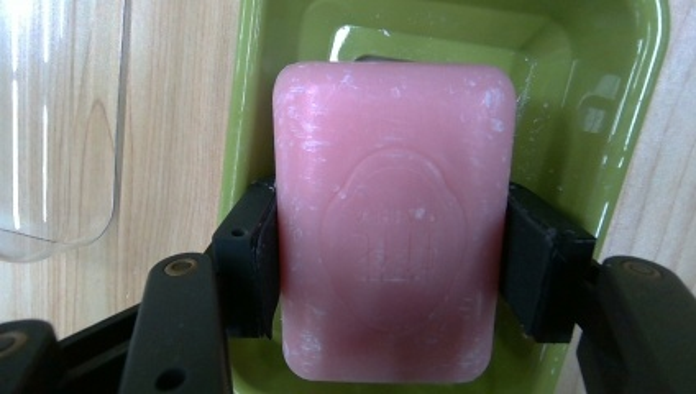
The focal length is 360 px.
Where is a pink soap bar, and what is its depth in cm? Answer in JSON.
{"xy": [394, 130], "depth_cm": 6.3}
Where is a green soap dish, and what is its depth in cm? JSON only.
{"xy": [576, 50], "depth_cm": 9.2}
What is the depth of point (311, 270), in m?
0.069
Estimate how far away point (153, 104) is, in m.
0.123
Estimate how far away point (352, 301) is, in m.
0.069
